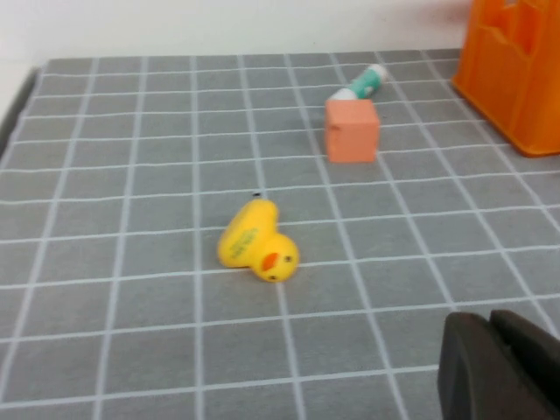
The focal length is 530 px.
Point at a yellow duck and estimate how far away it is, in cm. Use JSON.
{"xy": [251, 242], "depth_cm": 30.9}
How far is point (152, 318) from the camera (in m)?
0.31
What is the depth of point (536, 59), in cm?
40.5
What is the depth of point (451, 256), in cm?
35.2
